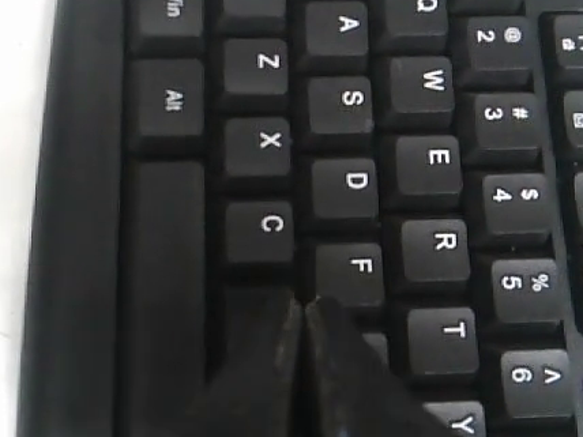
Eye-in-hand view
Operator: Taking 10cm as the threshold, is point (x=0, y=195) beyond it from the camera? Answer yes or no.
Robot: yes
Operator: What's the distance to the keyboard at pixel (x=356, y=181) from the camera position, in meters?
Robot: 0.146
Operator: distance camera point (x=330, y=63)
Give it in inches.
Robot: 6.0
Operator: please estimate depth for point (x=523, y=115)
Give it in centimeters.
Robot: 15.1
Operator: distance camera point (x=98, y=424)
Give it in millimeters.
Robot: 136
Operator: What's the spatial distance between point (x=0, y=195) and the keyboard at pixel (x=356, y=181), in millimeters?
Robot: 84
